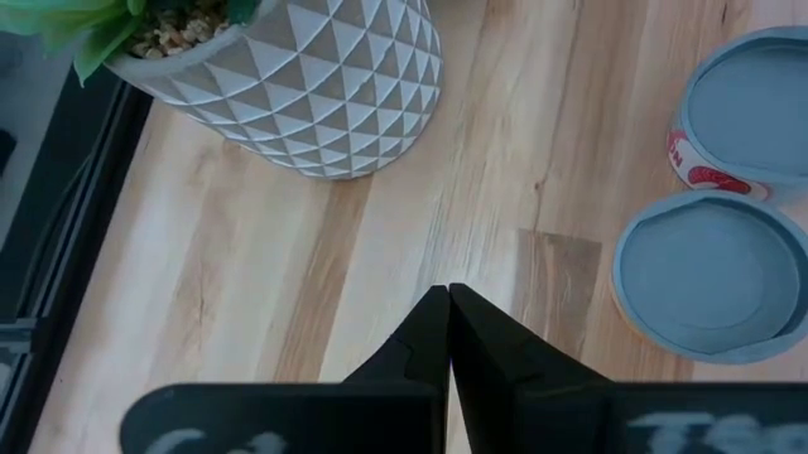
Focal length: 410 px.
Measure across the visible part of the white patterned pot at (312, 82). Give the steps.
Actual span: about 14.4 cm
Opposite edges: (142, 89), (439, 89)
Apparent span = 439 - 142 = 297 px
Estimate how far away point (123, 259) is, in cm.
32.2
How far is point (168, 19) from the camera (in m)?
0.15
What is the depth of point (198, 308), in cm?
28.2
